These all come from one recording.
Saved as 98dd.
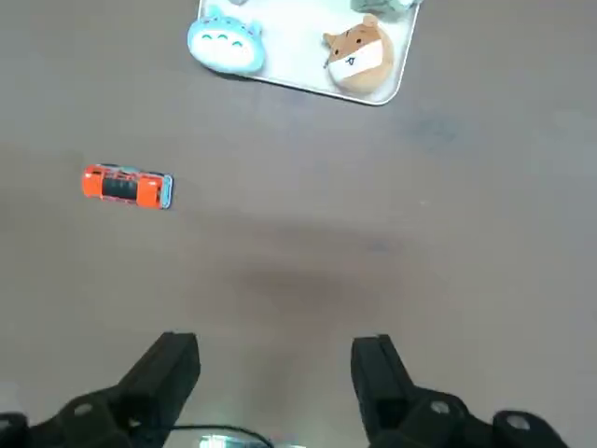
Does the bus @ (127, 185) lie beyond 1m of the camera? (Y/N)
N.

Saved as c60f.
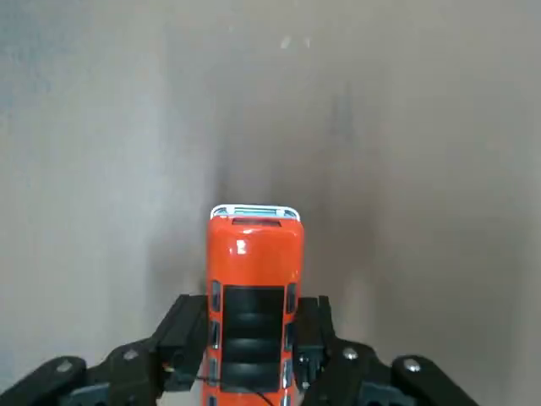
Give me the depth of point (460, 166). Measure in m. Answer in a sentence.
The z-distance from the camera to point (460, 166) is 0.209m.

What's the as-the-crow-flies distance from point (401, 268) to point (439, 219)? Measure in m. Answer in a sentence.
Measured point to point, point (401, 268) and point (439, 219) are 0.040m apart.

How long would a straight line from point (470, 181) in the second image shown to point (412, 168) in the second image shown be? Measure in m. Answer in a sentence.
The straight-line distance between point (470, 181) in the second image shown and point (412, 168) in the second image shown is 0.042m.

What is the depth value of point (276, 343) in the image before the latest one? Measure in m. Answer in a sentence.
From the lens, point (276, 343) in the image before the latest one is about 0.623m away.

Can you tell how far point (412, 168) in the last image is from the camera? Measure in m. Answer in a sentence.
Judging by eye, point (412, 168) in the last image is 0.204m from the camera.

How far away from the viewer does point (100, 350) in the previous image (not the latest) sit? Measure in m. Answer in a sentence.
The camera is separated from point (100, 350) in the previous image (not the latest) by 0.622m.

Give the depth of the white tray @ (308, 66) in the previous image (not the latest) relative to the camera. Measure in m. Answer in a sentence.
The z-distance from the camera to the white tray @ (308, 66) in the previous image (not the latest) is 0.534m.

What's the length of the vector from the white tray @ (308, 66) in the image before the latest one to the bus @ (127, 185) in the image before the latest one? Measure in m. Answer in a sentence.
The distance of the white tray @ (308, 66) in the image before the latest one from the bus @ (127, 185) in the image before the latest one is about 0.314m.

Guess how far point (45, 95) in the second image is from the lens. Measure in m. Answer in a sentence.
From the lens, point (45, 95) in the second image is about 0.175m away.

